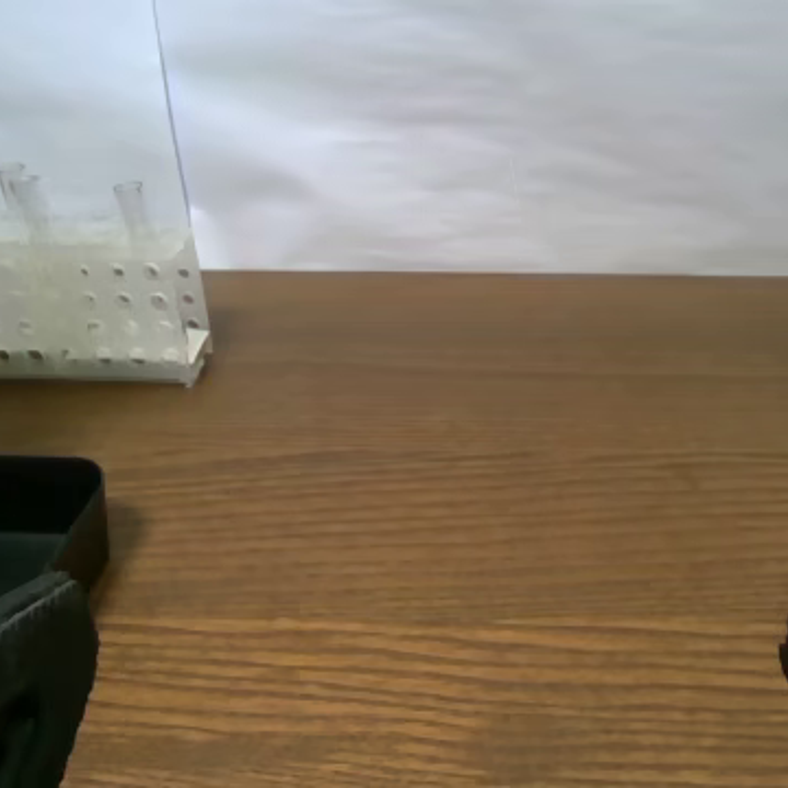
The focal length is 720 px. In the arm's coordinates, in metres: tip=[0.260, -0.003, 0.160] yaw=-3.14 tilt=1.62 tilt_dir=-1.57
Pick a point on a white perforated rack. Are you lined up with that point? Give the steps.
White perforated rack: pixel (47, 318)
Where the gripper would land if it went straight down: below the image
Error right in the image: about -0.267 m
Error up in the image: about 0.323 m
Image right, in the arm's axes = (cos(yaw), sin(yaw)) = (cos(-3.14), sin(-3.14)) = (-1.000, -0.002)
Image up, in the arm's axes = (-sin(yaw), cos(yaw)) = (0.002, -1.000)
Move = error right * image right + error up * image up = -0.267 * (-1.000, -0.002) + 0.323 * (0.002, -1.000) = (0.268, -0.322) m
Goal = tip + move = (0.260, -0.003) + (0.268, -0.322) = (0.528, -0.325) m
Length of the move = sqrt(0.268^2 + (-0.322)^2) = 0.419 m
Lined up (within 0.02 m)? 0.419 >= 0.02, so no
